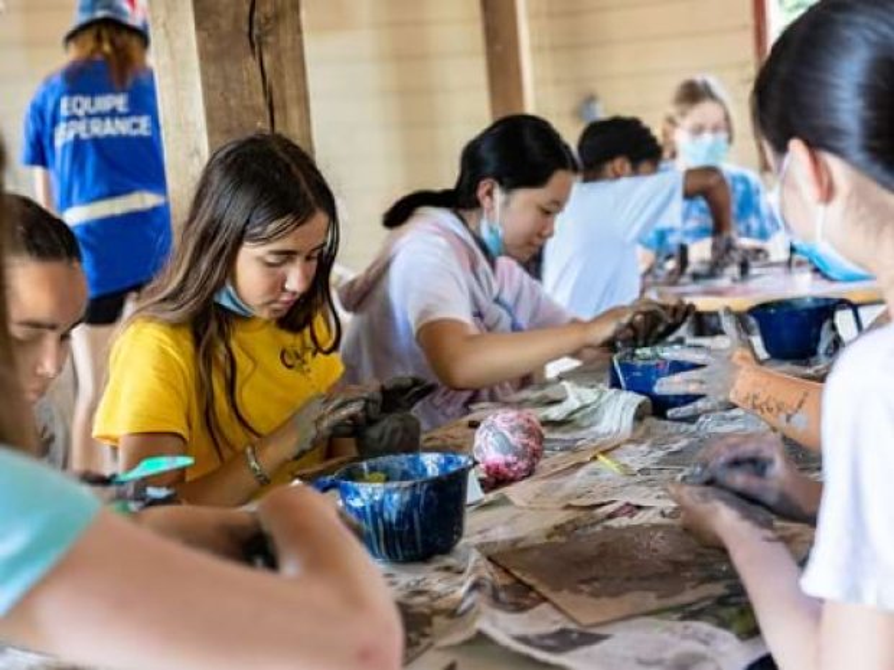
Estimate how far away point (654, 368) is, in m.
1.894
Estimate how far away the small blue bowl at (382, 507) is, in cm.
122.5
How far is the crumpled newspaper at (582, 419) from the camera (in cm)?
182.9
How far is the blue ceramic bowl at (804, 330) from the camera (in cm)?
217.8
